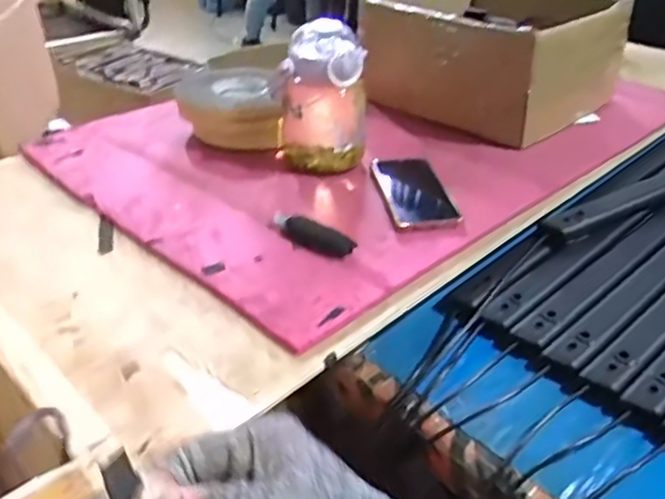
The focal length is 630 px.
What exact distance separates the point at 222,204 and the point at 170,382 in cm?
26.8

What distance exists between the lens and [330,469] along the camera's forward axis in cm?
25.9

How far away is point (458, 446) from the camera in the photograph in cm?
53.7

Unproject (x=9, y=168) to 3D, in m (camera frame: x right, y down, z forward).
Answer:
(-0.421, -0.106, 0.848)

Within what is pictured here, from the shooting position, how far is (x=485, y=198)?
2.471 feet

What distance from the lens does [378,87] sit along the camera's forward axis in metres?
1.002

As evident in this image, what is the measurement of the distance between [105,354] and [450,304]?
34.1 centimetres

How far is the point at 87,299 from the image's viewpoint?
620 millimetres

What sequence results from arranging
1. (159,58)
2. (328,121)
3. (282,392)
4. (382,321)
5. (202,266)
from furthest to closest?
(159,58), (328,121), (202,266), (382,321), (282,392)

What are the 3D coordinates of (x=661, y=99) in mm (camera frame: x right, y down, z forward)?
(552, -252, 1020)

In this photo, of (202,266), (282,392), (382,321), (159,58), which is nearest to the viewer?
(282,392)

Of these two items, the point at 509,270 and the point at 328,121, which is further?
the point at 328,121

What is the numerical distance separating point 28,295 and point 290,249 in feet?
0.843

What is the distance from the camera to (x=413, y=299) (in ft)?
2.026

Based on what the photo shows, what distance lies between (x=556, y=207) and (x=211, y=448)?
1.998 ft

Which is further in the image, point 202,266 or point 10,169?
point 10,169

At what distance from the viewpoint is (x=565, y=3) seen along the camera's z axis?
3.188 ft

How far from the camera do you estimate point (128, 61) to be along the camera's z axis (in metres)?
2.478

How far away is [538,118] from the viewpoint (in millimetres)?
1073

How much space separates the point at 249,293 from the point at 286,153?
0.290m

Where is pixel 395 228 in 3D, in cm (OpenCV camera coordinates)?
(7.1, -2.3, 69.5)

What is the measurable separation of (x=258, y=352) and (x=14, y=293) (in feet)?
0.846

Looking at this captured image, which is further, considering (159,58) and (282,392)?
(159,58)
